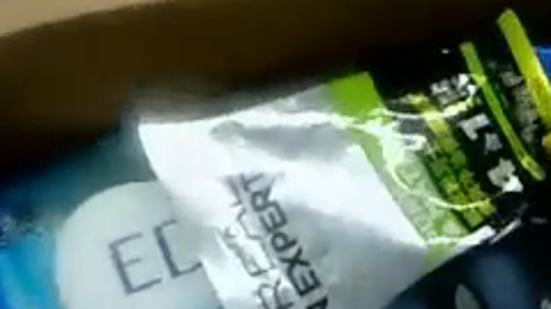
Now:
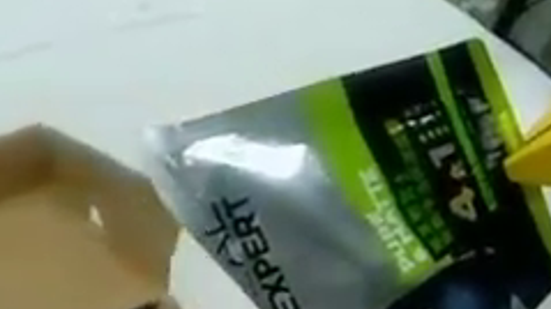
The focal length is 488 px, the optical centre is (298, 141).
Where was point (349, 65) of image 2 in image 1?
out of view
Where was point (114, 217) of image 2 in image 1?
out of view
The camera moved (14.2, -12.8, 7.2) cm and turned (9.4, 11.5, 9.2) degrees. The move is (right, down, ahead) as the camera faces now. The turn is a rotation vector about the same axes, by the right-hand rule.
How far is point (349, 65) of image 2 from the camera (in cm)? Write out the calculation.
Match in image 1: out of view, so can't triangulate
Estimated depth ≈ 50.4 cm
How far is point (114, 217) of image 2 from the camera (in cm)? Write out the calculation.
Match in image 1: out of view, so can't triangulate
Estimated depth ≈ 21.2 cm
